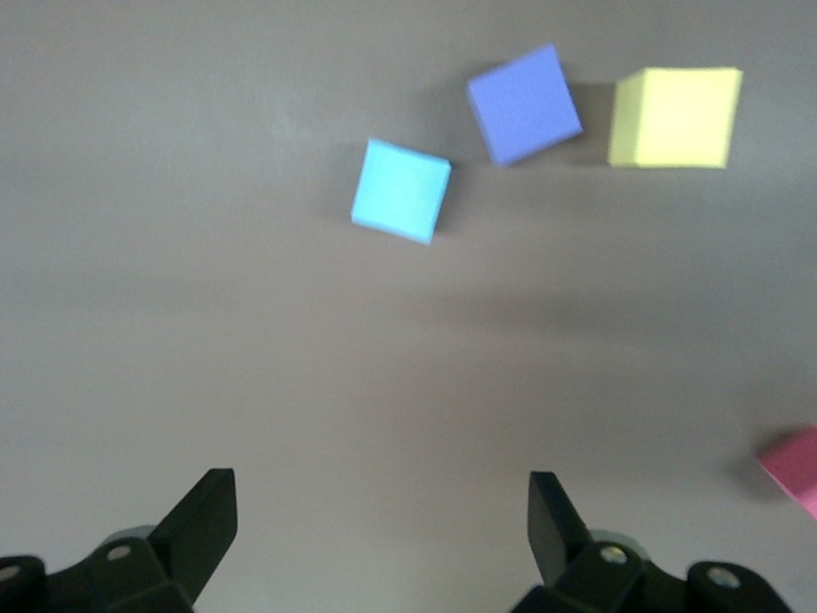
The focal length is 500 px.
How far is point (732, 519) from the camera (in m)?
0.50
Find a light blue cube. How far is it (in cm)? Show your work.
Location: (404, 181)
Edges: (360, 180), (441, 203)
Span in pixels = sqrt((441 - 360)**2 + (203 - 180)**2) = 84 px
Physical span ~ 6.2 cm
Distance from the camera = focal length * physical span / span in pixels = 500 * 6.2 / 84 = 36.9 cm
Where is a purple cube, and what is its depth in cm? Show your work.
Location: (524, 107)
Edges: (479, 126), (567, 87)
Span in pixels = sqrt((567 - 479)**2 + (126 - 87)**2) = 96 px
Physical span ~ 6.5 cm
Distance from the camera = focal length * physical span / span in pixels = 500 * 6.5 / 96 = 33.9 cm
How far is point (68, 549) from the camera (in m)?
0.56
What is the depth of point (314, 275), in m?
0.45
